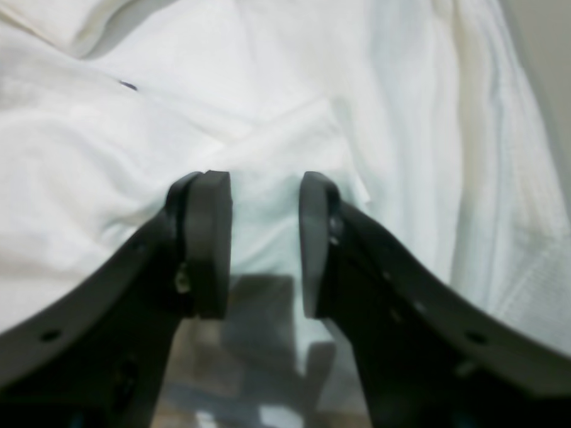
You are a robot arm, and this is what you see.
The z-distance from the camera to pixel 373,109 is 5 in.
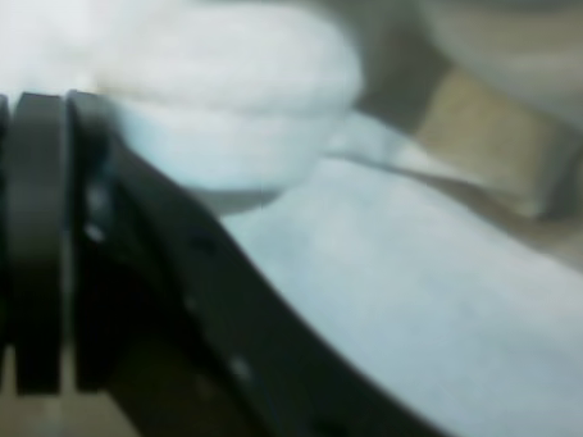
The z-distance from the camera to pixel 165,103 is 4 in.
